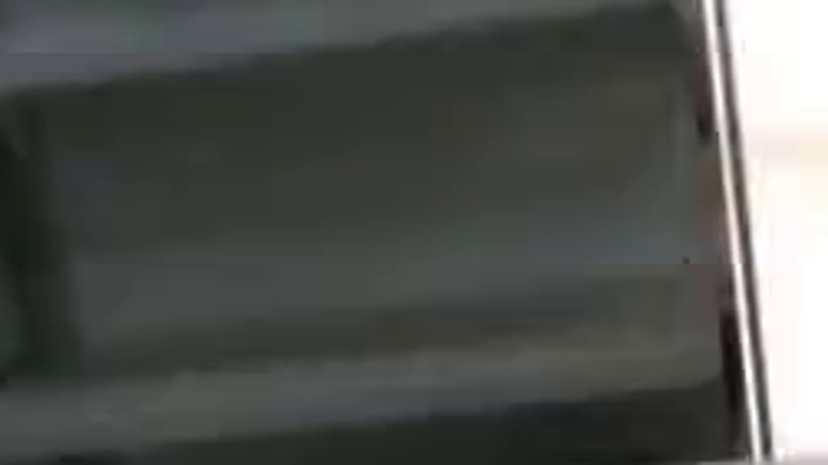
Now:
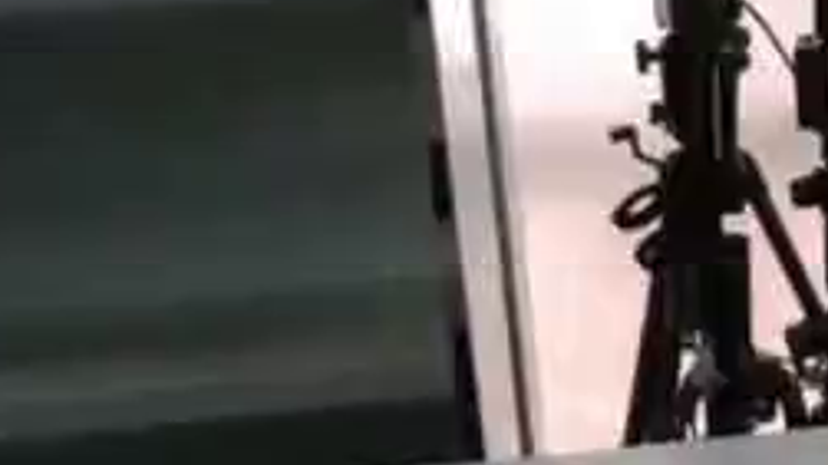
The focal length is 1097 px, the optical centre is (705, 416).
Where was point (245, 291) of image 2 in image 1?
[506, 284]
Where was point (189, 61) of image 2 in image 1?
[457, 72]
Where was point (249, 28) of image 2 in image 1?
[509, 39]
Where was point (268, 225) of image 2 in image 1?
[527, 222]
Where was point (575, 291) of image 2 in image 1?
[810, 277]
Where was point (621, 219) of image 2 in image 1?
out of view
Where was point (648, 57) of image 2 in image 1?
out of view
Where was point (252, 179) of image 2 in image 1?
[512, 180]
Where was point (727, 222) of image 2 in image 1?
out of view
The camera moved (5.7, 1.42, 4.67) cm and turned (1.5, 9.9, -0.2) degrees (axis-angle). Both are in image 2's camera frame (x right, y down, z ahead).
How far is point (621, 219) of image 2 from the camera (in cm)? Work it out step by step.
Match in image 1: out of view, so can't triangulate
Estimated depth ≈ 129.0 cm
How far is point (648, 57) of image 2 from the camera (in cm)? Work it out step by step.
Match in image 1: out of view, so can't triangulate
Estimated depth ≈ 111.9 cm
